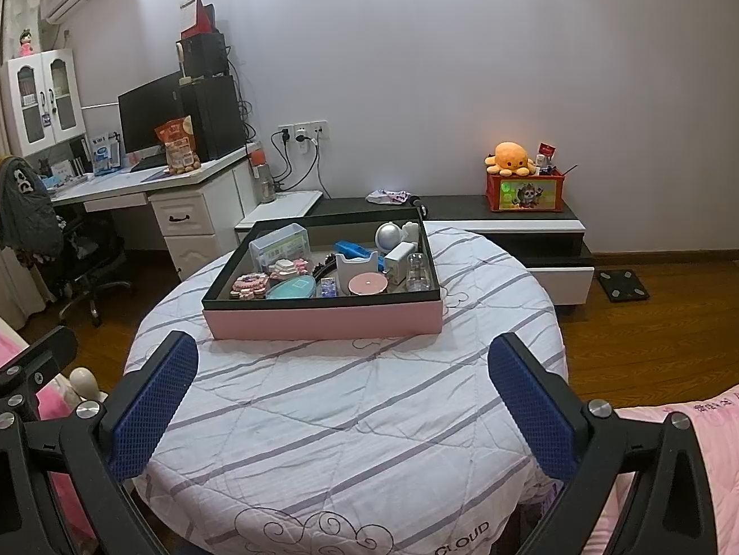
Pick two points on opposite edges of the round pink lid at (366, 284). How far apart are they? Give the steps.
Actual size ≈ 4.4 cm
Edges: (348, 285), (387, 283)
Size in the image = √((387 - 348)² + (285 - 283)²) = 39 px
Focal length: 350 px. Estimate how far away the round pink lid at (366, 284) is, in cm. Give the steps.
Depth = focal length · actual size / size in the image = 350 · 4.4 / 39 = 39.5 cm
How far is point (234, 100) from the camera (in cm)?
152.4
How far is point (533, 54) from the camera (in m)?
1.201
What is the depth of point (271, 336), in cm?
39.8
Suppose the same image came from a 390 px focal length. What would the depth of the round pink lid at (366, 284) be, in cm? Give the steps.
Depth = focal length · actual size / size in the image = 390 · 4.4 / 39 = 44.0 cm
